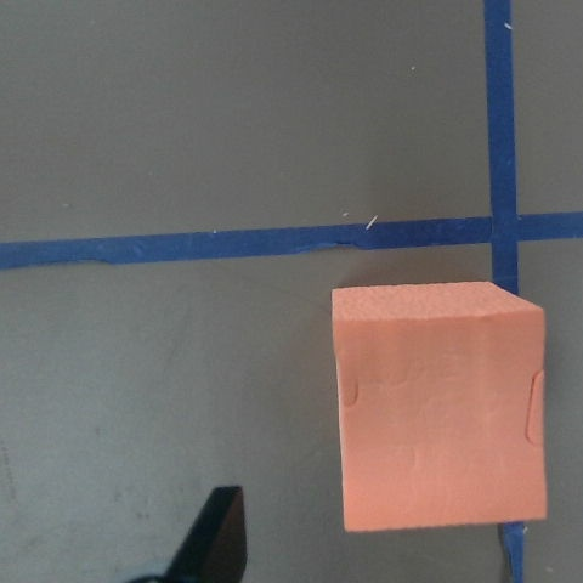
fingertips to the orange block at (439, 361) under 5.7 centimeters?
yes
